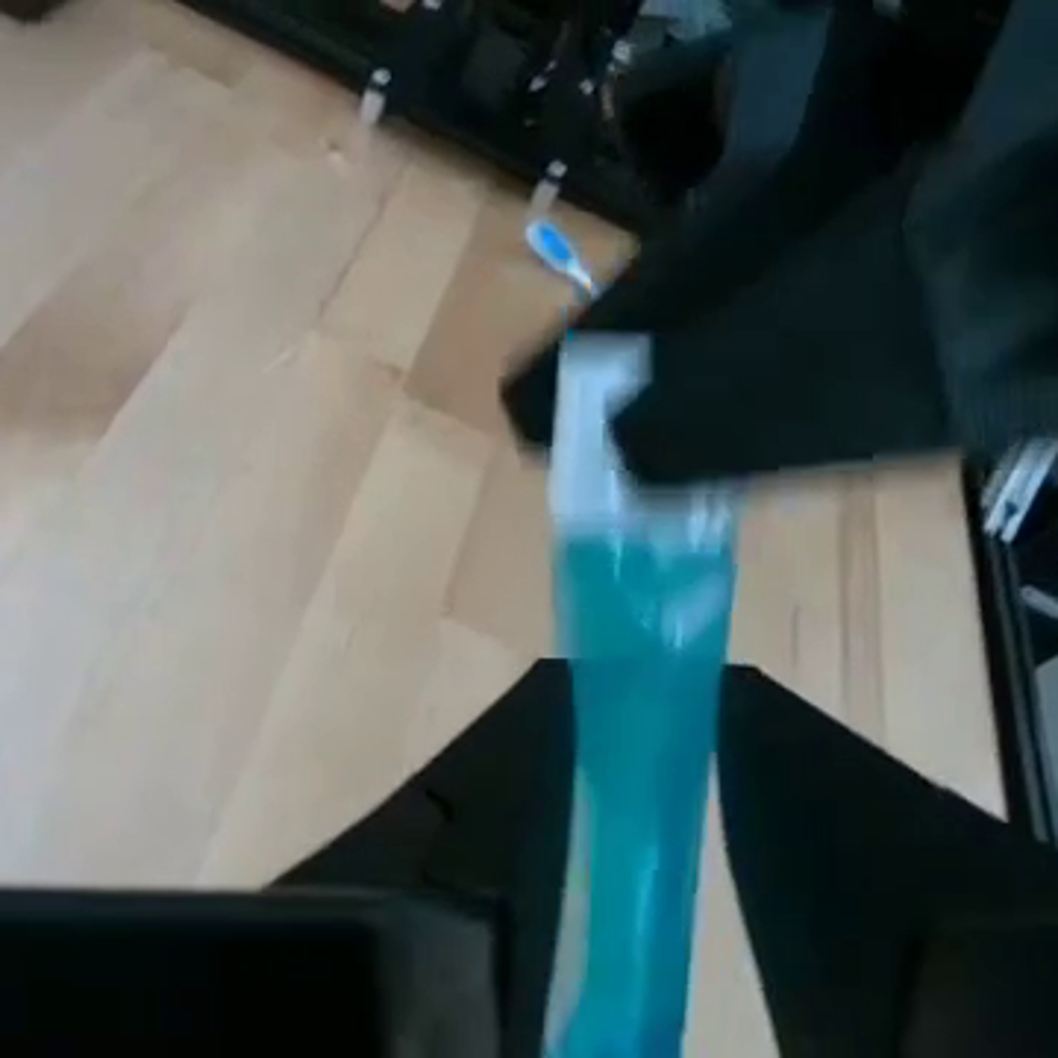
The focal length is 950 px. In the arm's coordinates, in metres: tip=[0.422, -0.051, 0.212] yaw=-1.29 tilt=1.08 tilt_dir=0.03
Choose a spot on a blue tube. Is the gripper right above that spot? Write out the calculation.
Blue tube: at (630, 733)
Where the gripper would land: (640, 704)
Offset right in the picture ≈ -0.001 m
Offset up in the picture ≈ -0.002 m
Picture right, in the arm's axes = (cos(yaw), sin(yaw)) = (cos(-1.29), sin(-1.29)) = (0.277, -0.961)
Picture up, in the arm's axes = (-sin(yaw), cos(yaw)) = (0.961, 0.277)
Move = offset right * picture right + offset up * picture up = -0.001 * (0.277, -0.961) + (-0.002) * (0.961, 0.277) = (-0.002, 0.000) m
New position = tip + move = (0.422, -0.051) + (-0.002, 0.000) = (0.420, -0.051) m
Length of the move = sqrt((-0.002)^2 + 0.000^2) = 0.002 m
Lined up (within 0.02 m)? 0.002 < 0.02, so yes
